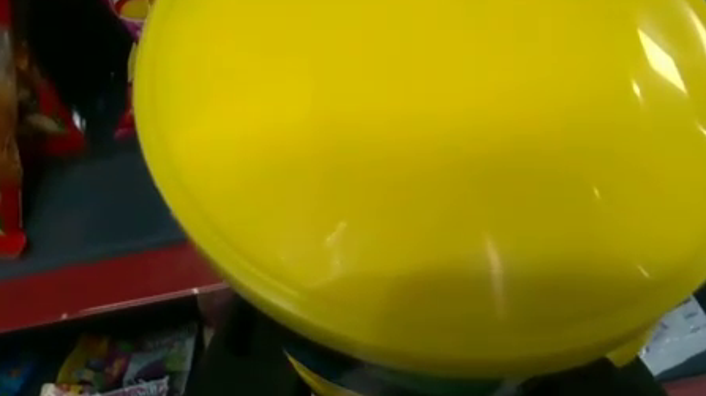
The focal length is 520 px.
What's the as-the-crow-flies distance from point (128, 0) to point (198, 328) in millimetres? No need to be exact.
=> 513 mm
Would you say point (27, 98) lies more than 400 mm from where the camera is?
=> Yes
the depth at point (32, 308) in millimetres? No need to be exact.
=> 384 mm
